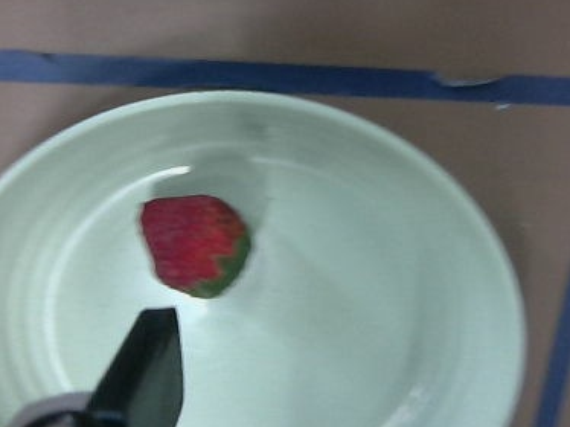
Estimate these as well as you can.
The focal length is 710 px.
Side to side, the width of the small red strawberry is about 3.1cm.
